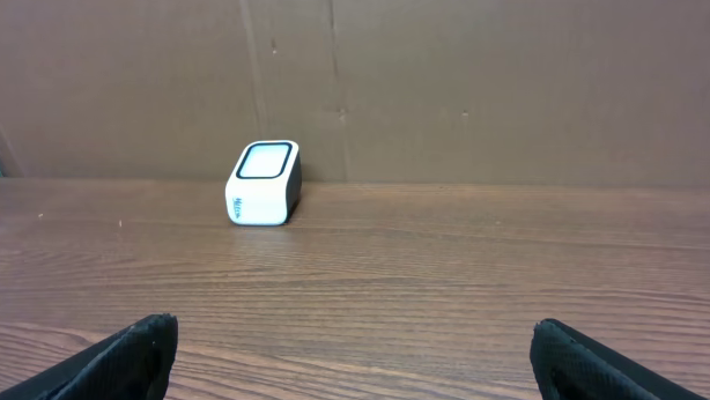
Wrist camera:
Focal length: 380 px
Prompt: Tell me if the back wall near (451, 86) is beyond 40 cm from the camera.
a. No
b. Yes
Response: b

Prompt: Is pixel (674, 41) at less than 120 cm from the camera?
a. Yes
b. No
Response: a

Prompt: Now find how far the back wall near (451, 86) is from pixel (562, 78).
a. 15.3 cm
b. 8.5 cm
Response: a

